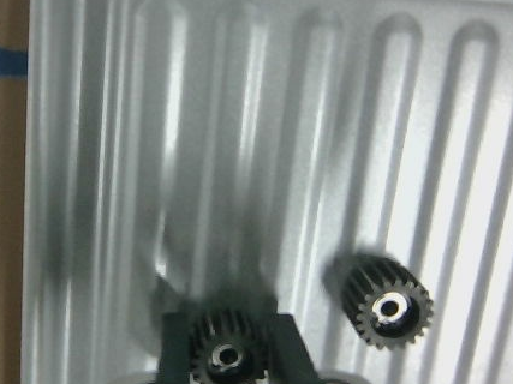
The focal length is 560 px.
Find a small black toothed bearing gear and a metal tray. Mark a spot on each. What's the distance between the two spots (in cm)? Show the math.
Small black toothed bearing gear: at (388, 306), depth ≈ 15.0 cm
Metal tray: at (288, 76), depth ≈ 14.4 cm
Offset in the image plane ≈ 6.7 cm
Depth offset = 15.0 - 14.4 = 0.6 cm
Distance = √(offset in the image plane² + depth offset²) = √(6.7² + 0.6²) = 6.7 cm
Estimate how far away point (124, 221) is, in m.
0.152
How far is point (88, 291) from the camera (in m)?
0.156
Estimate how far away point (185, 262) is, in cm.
15.5
